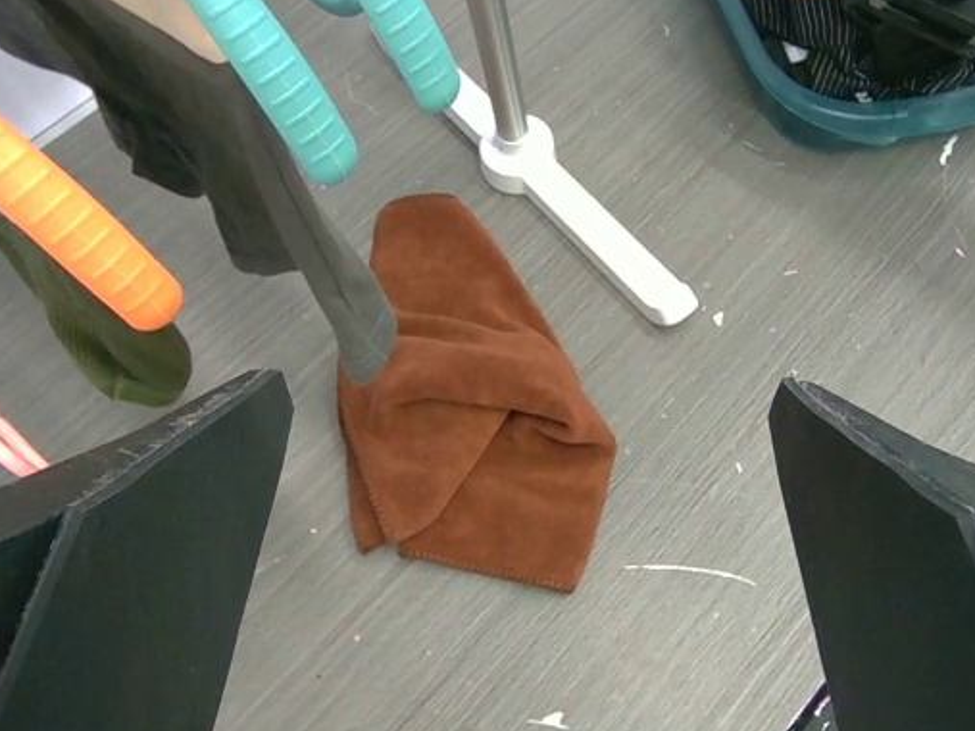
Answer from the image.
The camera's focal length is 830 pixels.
- What's the horizontal offset of the rust cloth at (483, 408) from the tool tip in this view? In centimeters, please.
- It comes to 3.1 cm left.
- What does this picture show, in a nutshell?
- It shows a gripper's view of a rumpled brown cloth on a grey floor, with hanging fabric items, a stand and a teal container around it.
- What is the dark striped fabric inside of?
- A teal plastic container
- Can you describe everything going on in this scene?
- A crumpled reddish-brown cloth lies on a grey wood-look floor scattered with small white scraps, between two dark gripper jaws. Above it, dark grey and olive green fabric items hang near turquoise and orange ridged plastic pieces, next to a metal pole with a white base. A teal container holding dark striped fabric sits in the upper right corner.
- What is the remaining forward travel for the fingers to reach the rust cloth at (483, 408)? In centimeters, please.
- I'd say 19.9 cm.
